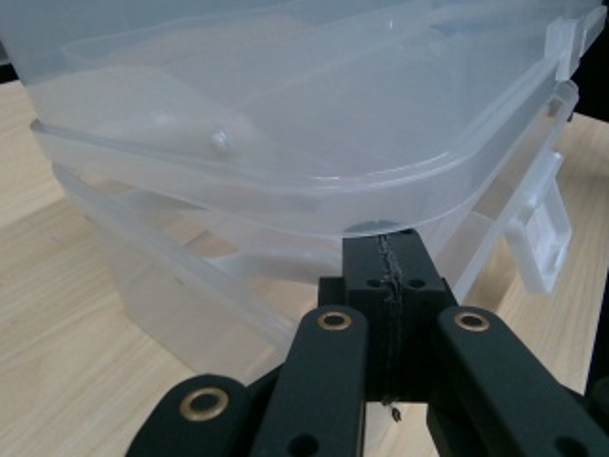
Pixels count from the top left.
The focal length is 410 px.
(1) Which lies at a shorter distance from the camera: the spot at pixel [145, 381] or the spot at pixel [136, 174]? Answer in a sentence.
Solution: Weighing the spot at pixel [145, 381] against the spot at pixel [136, 174] for camera distance, the nearer is the spot at pixel [136, 174].
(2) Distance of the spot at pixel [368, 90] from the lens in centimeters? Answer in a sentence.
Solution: The spot at pixel [368, 90] lies at roughly 8.9 cm from the camera.
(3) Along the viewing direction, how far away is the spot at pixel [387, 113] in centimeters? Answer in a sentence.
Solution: Measured from the camera, the spot at pixel [387, 113] is 9.0 cm away.
